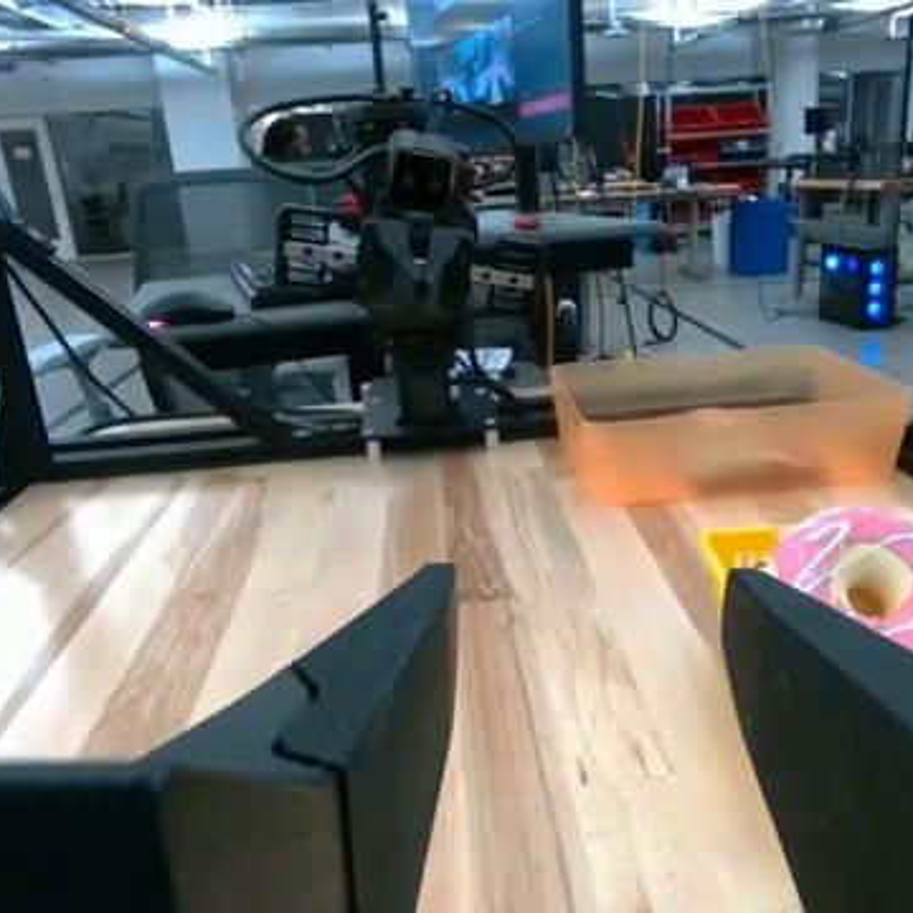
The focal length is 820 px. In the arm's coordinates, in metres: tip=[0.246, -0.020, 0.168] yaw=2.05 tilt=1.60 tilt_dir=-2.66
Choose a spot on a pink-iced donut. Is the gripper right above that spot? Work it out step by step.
Pink-iced donut: pixel (861, 559)
Spot straight below the gripper: below the image
Error right in the image ≈ 0.123 m
Error up in the image ≈ 0.207 m
Image right, in the arm's axes = (cos(yaw), sin(yaw)) = (cos(2.05), sin(2.05)) = (-0.461, 0.887)
Image up, in the arm's axes = (-sin(yaw), cos(yaw)) = (-0.887, -0.461)
Move = error right × image right + error up × image up = 0.123 × (-0.461, 0.887) + 0.207 × (-0.887, -0.461) = (-0.240, 0.014) m
New position = tip + move = (0.246, -0.020) + (-0.240, 0.014) = (0.006, -0.006) m
Distance to move = √((-0.240)² + 0.014²) = 0.240 m
Lined up (within 0.02 m)? 0.240 ≥ 0.02, so no
